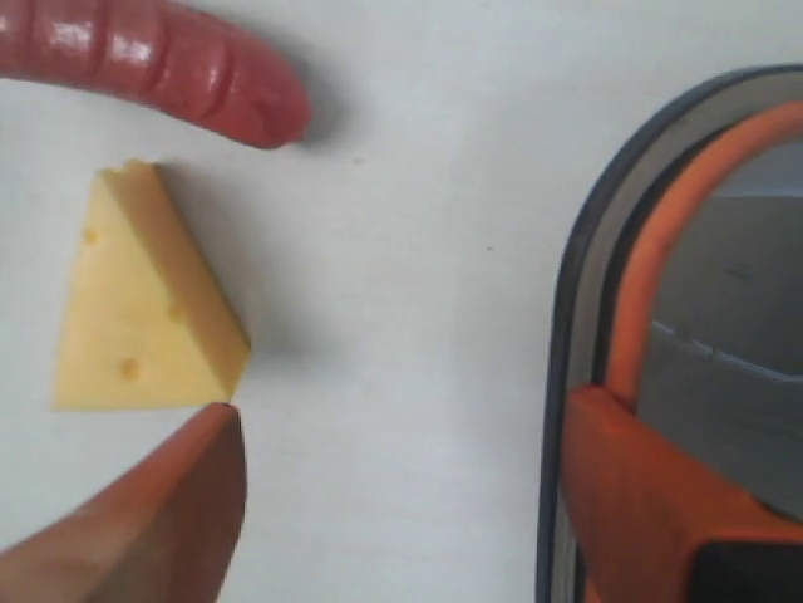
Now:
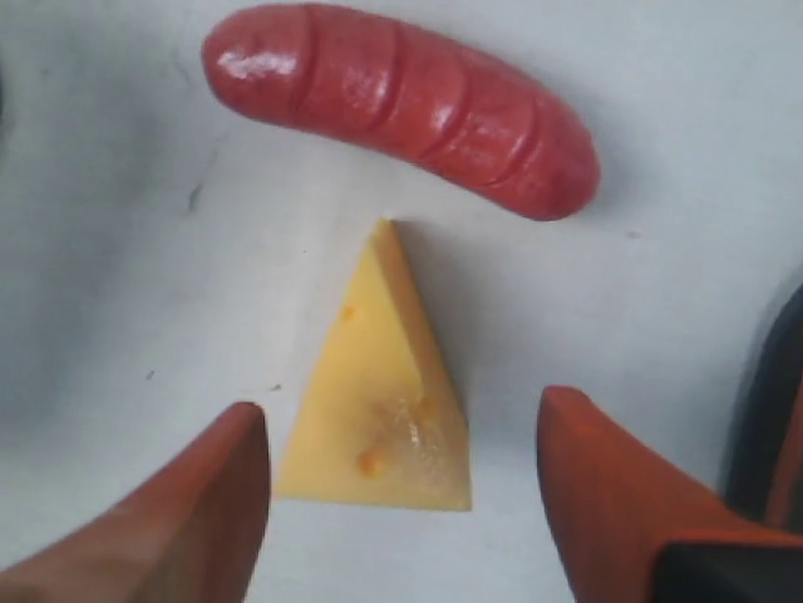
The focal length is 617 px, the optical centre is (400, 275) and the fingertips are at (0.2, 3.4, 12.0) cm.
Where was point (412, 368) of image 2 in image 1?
[155, 281]
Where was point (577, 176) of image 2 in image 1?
[277, 103]
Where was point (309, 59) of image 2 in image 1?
[26, 13]
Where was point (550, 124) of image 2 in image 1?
[243, 59]
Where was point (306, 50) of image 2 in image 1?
[23, 7]
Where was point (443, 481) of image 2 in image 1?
[198, 376]
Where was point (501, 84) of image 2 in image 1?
[196, 27]
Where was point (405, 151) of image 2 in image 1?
[127, 92]
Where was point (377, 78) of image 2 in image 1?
[84, 29]
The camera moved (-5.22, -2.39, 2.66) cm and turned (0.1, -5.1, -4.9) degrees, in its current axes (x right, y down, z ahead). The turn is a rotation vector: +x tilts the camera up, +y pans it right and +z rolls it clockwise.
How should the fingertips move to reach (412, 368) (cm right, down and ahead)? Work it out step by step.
Same point in image 1: (155, 281)
Lens distortion: small
With the camera's turn undone = (155, 281) rotated by (-0.1, 5.1, 4.9) degrees = (217, 264)
Parallax in x = 217 - 412 = -195 px
Pixels from centre = 217 - 400 = -183 px
Depth = (focal length * move right - pixels from centre * move ahead) / parallax = (617 * (-5.22) - (-183) * 2.66) / (-195) = (-3220.74 - (-486.78)) / (-195) = -2733.96 / (-195) = 14.0 cm
Right of the camera = (x - centre x) * depth / focal length = (412 - 400) * 14.0 / 617 = 0.3 cm
Down from the camera = (y - centre y) * depth / focal length = (368 - 275) * 14.0 / 617 = 2.1 cm
From the fingertips = (right, down, depth) - fingertips = (0.3, 2.1, 14.0) - (0.2, 3.4, 12.0) = (0.1, -1.3, 2.0) cm
Would closing now pinch that exact spot? no
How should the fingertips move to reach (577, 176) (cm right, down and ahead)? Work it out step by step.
Same point in image 1: (277, 103)
Lens distortion: small
With the camera's turn undone = (277, 103) rotated by (-0.1, 5.1, 4.9) degrees = (348, 99)
Parallax in x = 348 - 577 = -229 px
Pixels from centre = 348 - 400 = -52 px
Depth = (focal length * move right - pixels from centre * move ahead) / parallax = (617 * (-5.22) - (-52) * 2.66) / (-229) = (-3220.74 - (-138.32)) / (-229) = -3082.42 / (-229) = 13.5 cm
Right of the camera = (x - centre x) * depth / focal length = (577 - 400) * 13.5 / 617 = 3.9 cm
Down from the camera = (y - centre y) * depth / focal length = (176 - 275) * 13.5 / 617 = -2.2 cm
From the fingertips = (right, down, depth) - fingertips = (3.9, -2.2, 13.5) - (0.2, 3.4, 12.0) = (3.7, -5.6, 1.5) cm
Would closing now pinch that exact spot? no
